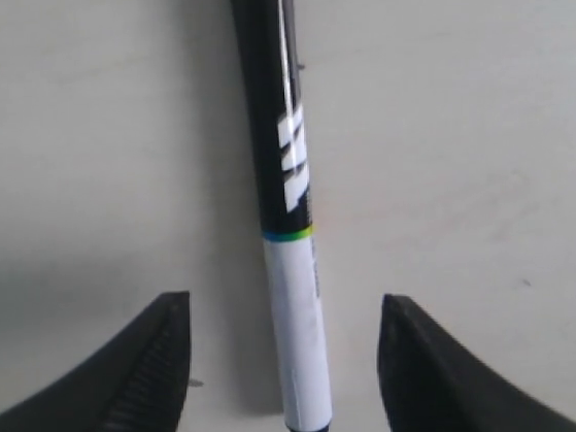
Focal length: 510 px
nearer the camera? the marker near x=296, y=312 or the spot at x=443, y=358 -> the spot at x=443, y=358
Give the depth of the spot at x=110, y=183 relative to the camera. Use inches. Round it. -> 6 in
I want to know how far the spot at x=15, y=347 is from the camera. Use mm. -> 157 mm
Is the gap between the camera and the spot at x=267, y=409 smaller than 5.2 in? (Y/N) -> N
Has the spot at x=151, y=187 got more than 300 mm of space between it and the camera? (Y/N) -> N
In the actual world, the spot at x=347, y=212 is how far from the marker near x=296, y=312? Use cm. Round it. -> 3 cm
